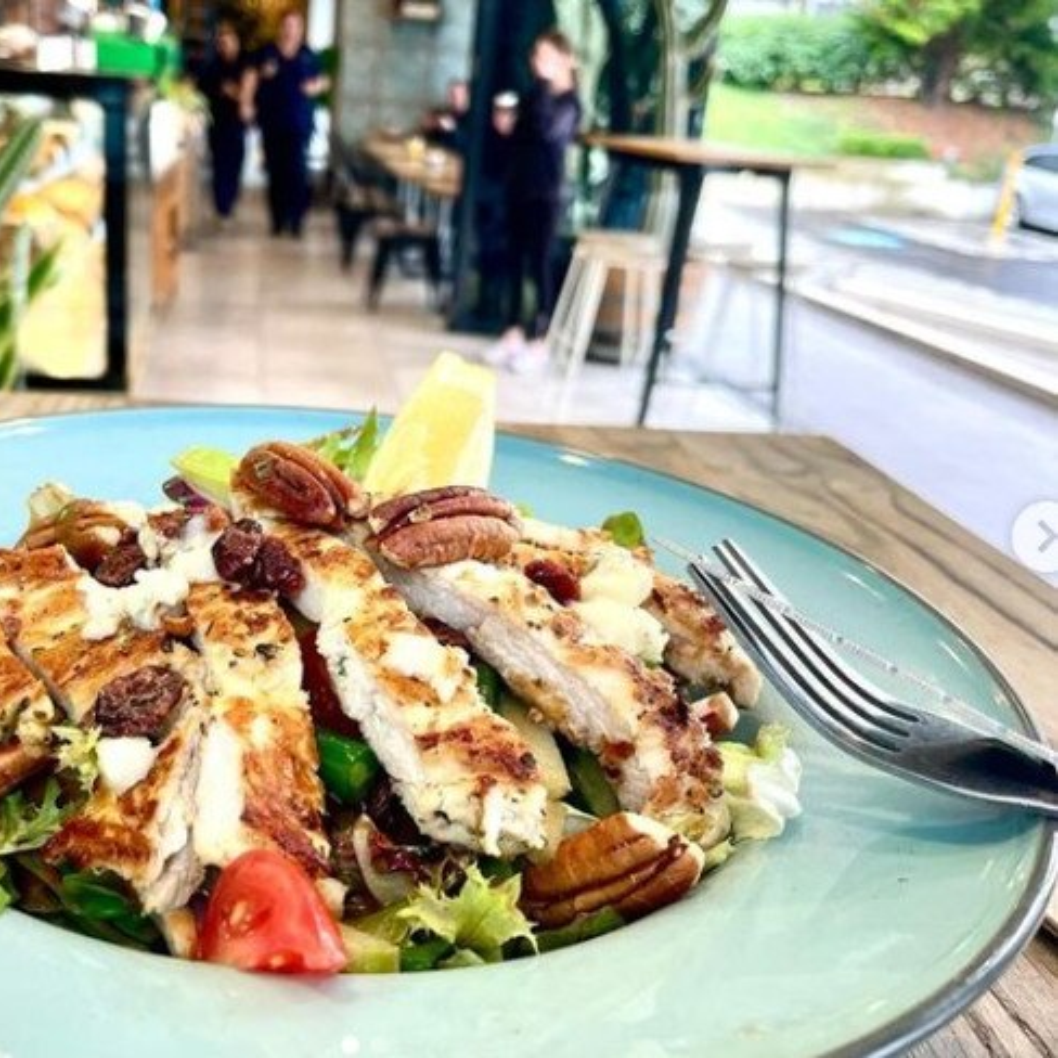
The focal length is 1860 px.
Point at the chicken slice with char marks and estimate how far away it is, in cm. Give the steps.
Location: (579, 688)
Edges: (384, 566), (723, 809)
Apparent size = sqrt((723 - 384)^2 + (809 - 566)^2) = 417 px
Physical size ≈ 8.3 cm
Depth = focal length * physical size / apparent size = 1860 * 8.3 / 417 = 37.0 cm
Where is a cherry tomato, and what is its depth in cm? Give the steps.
Location: (269, 920)
Edges: (213, 889), (347, 959)
Apparent size = sqrt((347 - 213)^2 + (959 - 889)^2) = 151 px
Physical size ≈ 2.5 cm
Depth = focal length * physical size / apparent size = 1860 * 2.5 / 151 = 30.8 cm
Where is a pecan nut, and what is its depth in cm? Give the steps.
Location: (612, 870)
Edges: (525, 894), (703, 853)
Apparent size = sqrt((703 - 525)^2 + (894 - 853)^2) = 183 px
Physical size ≈ 3.3 cm
Depth = focal length * physical size / apparent size = 1860 * 3.3 / 183 = 33.5 cm
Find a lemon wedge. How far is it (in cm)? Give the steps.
Location: (439, 432)
Edges: (391, 495), (486, 369)
Apparent size = sqrt((486 - 391)^2 + (495 - 369)^2) = 158 px
Physical size ≈ 4.0 cm
Depth = focal length * physical size / apparent size = 1860 * 4.0 / 158 = 47.1 cm
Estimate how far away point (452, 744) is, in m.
0.34
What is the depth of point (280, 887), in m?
0.31
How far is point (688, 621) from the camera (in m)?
0.40
